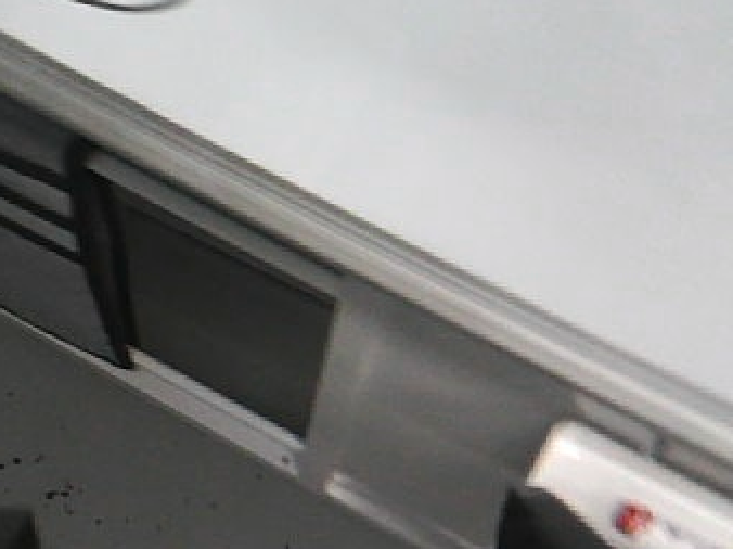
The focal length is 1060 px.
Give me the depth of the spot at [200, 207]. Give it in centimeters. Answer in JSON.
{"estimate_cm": 47.1}
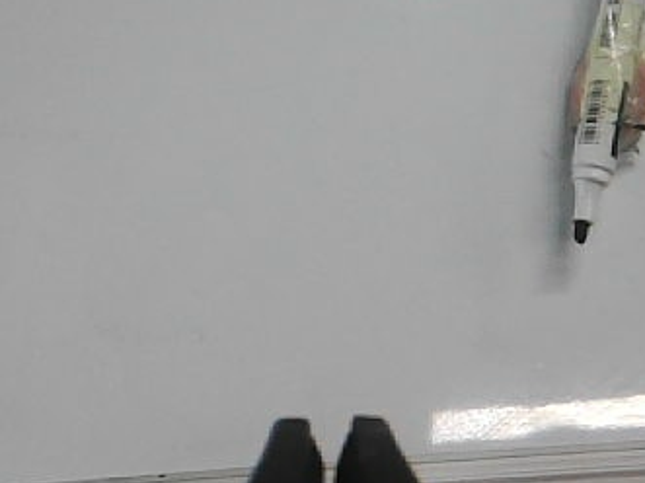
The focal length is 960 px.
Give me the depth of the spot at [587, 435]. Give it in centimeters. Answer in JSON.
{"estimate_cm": 32.3}
